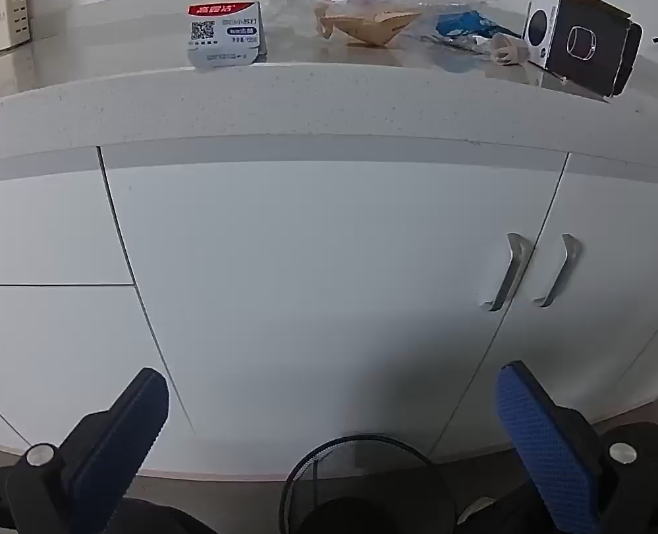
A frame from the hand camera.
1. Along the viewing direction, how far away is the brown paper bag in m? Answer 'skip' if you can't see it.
0.270
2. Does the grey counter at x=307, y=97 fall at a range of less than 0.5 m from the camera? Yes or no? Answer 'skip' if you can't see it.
yes
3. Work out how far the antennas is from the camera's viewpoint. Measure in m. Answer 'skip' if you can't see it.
skip
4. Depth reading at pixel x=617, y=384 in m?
0.668
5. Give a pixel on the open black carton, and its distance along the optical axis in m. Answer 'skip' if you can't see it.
x=587, y=41, 0.266 m
